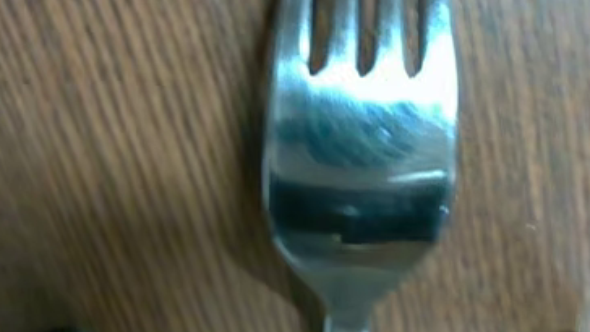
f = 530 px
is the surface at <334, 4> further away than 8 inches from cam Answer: no
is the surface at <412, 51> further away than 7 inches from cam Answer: no
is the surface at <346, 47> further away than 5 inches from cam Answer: no
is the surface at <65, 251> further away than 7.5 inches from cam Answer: no
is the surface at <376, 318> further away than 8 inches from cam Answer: no
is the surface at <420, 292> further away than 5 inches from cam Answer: no
